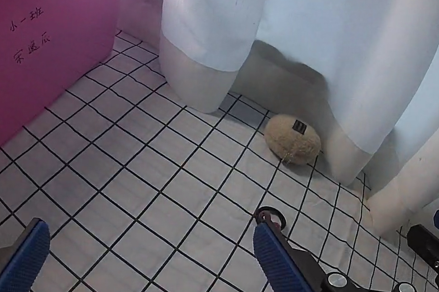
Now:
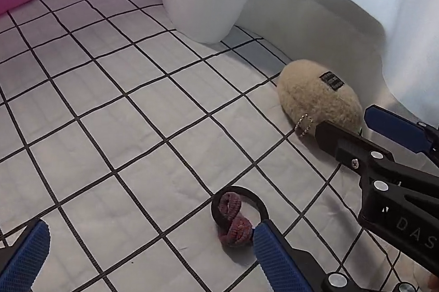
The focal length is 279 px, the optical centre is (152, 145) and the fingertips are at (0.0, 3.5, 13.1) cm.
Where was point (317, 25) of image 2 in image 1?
[279, 82]
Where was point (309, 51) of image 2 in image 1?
[275, 99]
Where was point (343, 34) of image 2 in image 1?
[298, 86]
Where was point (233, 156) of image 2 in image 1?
[254, 189]
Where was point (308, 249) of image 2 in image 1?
[307, 246]
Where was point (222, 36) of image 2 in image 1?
[219, 105]
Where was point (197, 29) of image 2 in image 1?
[204, 104]
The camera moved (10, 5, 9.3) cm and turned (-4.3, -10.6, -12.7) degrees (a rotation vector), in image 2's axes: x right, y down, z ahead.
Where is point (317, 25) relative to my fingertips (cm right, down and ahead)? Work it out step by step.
In image 1: (279, 82)
Lens distortion: too large to triangulate
Depth by eye ≈ 21.1 cm
Right of the camera ≈ 15.6 cm
Down from the camera ≈ -11.3 cm
From the fingertips = (right, down, depth) − fingertips = (15.6, -11.3, 21.1) − (0.0, 3.5, 13.1) = (15.6, -14.8, 8.0) cm
Between the fingers? no
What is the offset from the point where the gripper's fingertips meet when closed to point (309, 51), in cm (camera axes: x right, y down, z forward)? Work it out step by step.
In image 1: (275, 99)
Lens distortion: too large to triangulate
Depth by eye ≈ 23.1 cm
Right of the camera ≈ 15.4 cm
Down from the camera ≈ -9.3 cm
From the fingertips = (right, down, depth) − fingertips = (15.4, -9.3, 23.1) − (0.0, 3.5, 13.1) = (15.4, -12.8, 10.0) cm
Between the fingers? no
